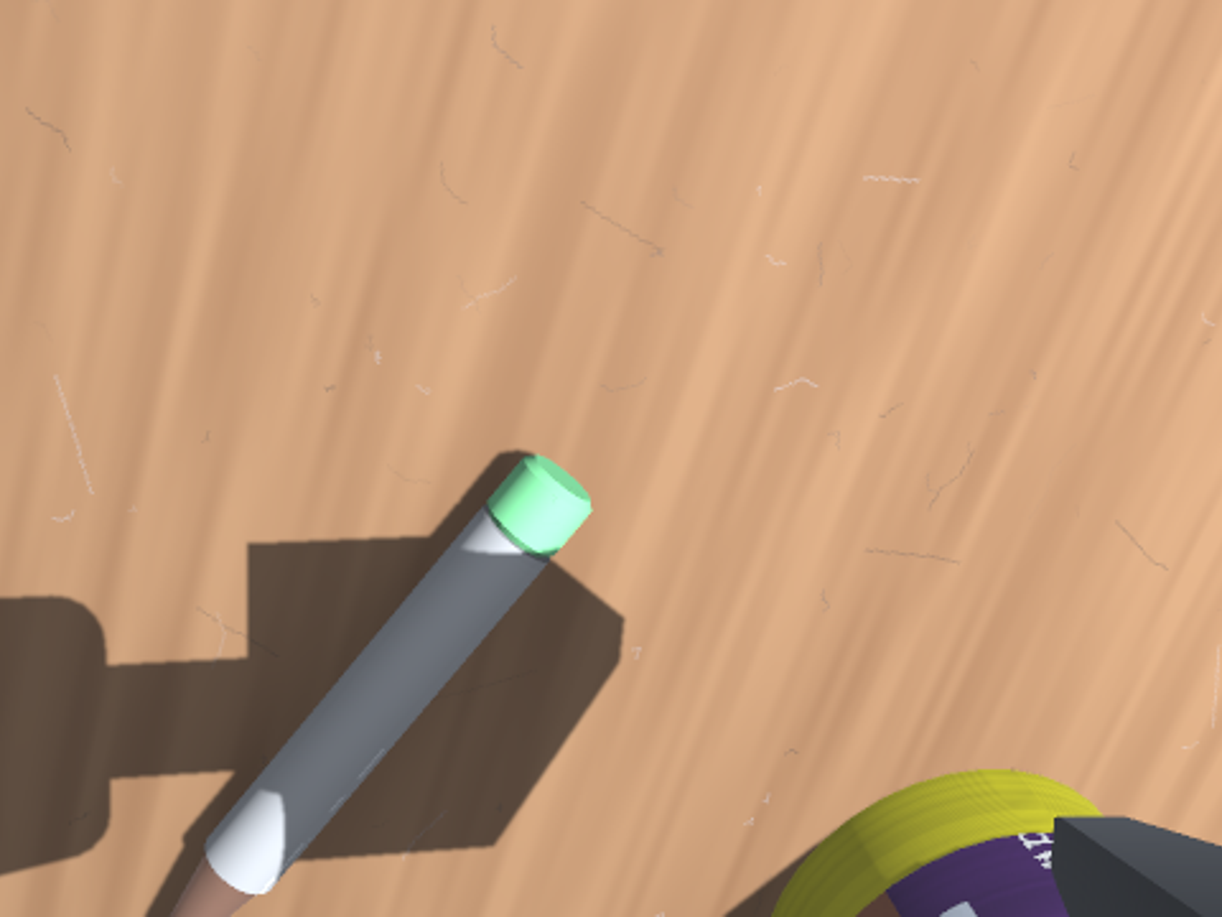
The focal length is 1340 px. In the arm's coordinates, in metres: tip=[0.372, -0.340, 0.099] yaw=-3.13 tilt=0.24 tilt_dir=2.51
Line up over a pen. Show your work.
Pen: pixel (388, 686)
Where the gripper would land: (420, 552)
Error right in the image ≈ -0.005 m
Error up in the image ≈ -0.012 m
Image right, in the arm's axes = (cos(yaw), sin(yaw)) = (cos(-3.13), sin(-3.13)) = (-1.000, -0.012)
Image up, in the arm's axes = (-sin(yaw), cos(yaw)) = (0.012, -1.000)
Move = error right × image right + error up × image up = -0.005 × (-1.000, -0.012) + (-0.012) × (0.012, -1.000) = (0.005, 0.012) m
Goal = tip + move = (0.372, -0.340) + (0.005, 0.012) = (0.377, -0.328) m
Length of the move = √(0.005² + 0.012²) = 0.013 m
Lined up to begin with (within 0.02 m)? 0.013 < 0.02, so yes
